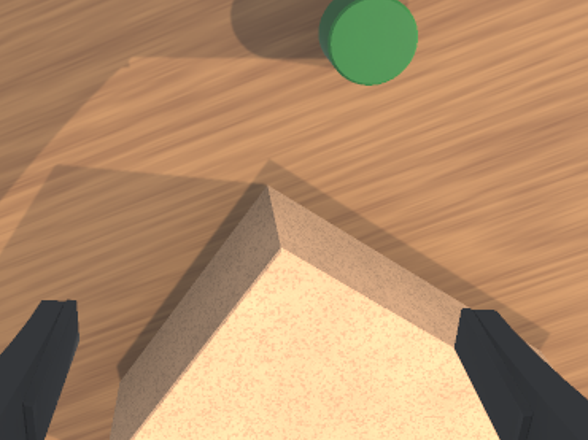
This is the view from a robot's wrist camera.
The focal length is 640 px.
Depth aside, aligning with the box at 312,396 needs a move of 2.2 cm right and 8.9 cm down.
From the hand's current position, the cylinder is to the right.
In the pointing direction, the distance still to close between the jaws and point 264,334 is 7.6 cm.
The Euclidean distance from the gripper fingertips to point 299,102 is 13.2 cm.
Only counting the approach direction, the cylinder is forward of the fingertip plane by 10.8 cm.
